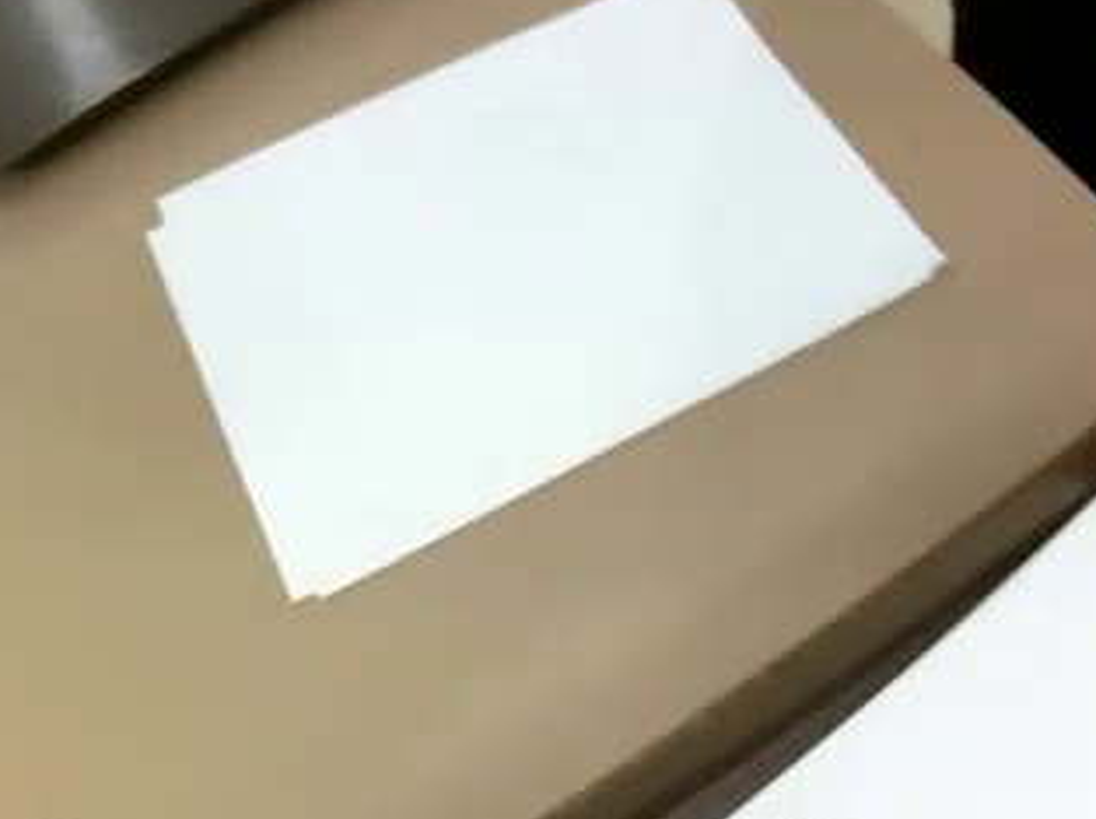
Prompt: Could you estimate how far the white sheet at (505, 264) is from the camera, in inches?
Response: 21.4

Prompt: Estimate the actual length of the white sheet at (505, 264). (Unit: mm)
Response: 301

